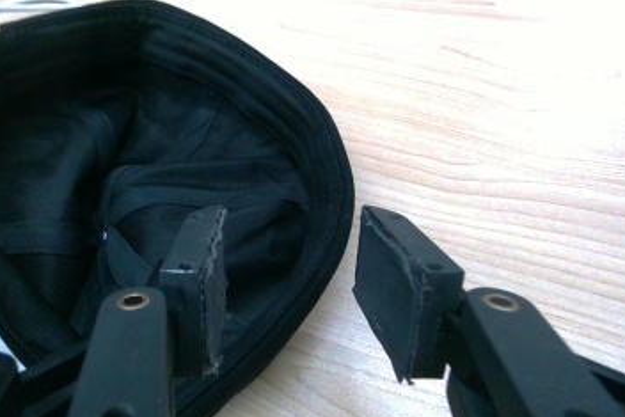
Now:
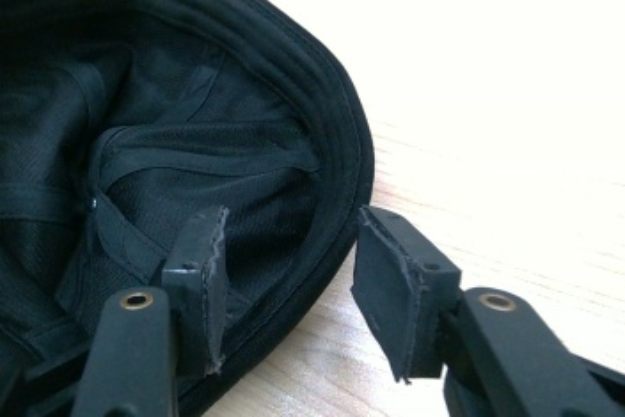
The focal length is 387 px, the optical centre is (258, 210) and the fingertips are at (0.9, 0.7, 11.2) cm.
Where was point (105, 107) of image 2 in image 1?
[114, 148]
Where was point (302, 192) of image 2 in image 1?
[293, 222]
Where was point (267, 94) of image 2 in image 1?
[260, 133]
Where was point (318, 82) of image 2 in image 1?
[304, 122]
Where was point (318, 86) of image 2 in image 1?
[305, 125]
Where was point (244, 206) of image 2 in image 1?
[240, 236]
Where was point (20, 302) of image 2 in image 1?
[41, 328]
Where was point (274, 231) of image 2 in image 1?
[267, 259]
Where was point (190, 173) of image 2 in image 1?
[191, 207]
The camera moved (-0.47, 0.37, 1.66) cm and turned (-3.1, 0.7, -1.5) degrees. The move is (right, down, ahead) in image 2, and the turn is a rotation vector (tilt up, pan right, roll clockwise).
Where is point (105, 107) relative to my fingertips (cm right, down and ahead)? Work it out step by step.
Same point in image 1: (114, 148)
Lens distortion: small
Corrected for the turn = (114, 148) rotated by (3.1, -0.7, 1.5) degrees = (109, 122)
Parallax in y = 122 − 107 = 15 px
Pixels from centre = 122 − 210 = -88 px
Depth = (focal length × move down − pixels from centre × move ahead) ÷ parallax = (387 × 0.37 − (-88) × 1.66) ÷ 15 = (143.19 − (-146.08)) ÷ 15 = 289.27 ÷ 15 = 19.3 cm
Right of the camera = (x − centre x) × depth ÷ focal length = (105 − 258) × 19.3 ÷ 387 = -7.6 cm
Down from the camera = (y − centre y) × depth ÷ focal length = (107 − 210) × 19.3 ÷ 387 = -5.1 cm
Offset = (right, down, depth) − fingertips = (-7.6, -5.1, 19.3) − (0.9, 0.7, 11.2) = (-8.5, -5.8, 8.1) cm
Between the fingers? no
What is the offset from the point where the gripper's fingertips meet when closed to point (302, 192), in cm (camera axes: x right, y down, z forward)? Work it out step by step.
Same point in image 1: (293, 222)
Lens distortion: small
Corrected for the turn = (293, 222) rotated by (3.1, -0.7, 1.5) degrees = (288, 202)
Parallax in x = 288 − 302 = -14 px
Pixels from centre = 288 − 258 = 30 px
Depth = (focal length × move right − pixels from centre × move ahead) ÷ parallax = (387 × (-0.47) − 30 × 1.66) ÷ (-14) = (-181.89 − 49.8) ÷ (-14) = -231.69 ÷ (-14) = 16.5 cm
Right of the camera = (x − centre x) × depth ÷ focal length = (302 − 258) × 16.5 ÷ 387 = 1.9 cm
Down from the camera = (y − centre y) × depth ÷ focal length = (192 − 210) × 16.5 ÷ 387 = -0.8 cm
Offset = (right, down, depth) − fingertips = (1.9, -0.8, 16.5) − (0.9, 0.7, 11.2) = (1.0, -1.5, 5.3) cm
Between the fingers? no
